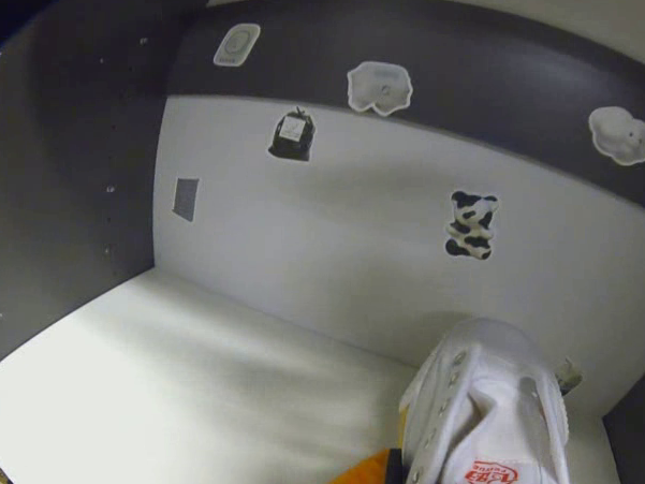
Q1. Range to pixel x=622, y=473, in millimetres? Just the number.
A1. 125

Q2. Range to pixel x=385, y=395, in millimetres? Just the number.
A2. 232

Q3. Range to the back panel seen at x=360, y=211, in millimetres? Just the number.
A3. 241

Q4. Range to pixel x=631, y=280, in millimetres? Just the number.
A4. 166

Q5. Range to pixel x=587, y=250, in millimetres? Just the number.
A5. 178

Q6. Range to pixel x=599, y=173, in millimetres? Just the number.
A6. 161

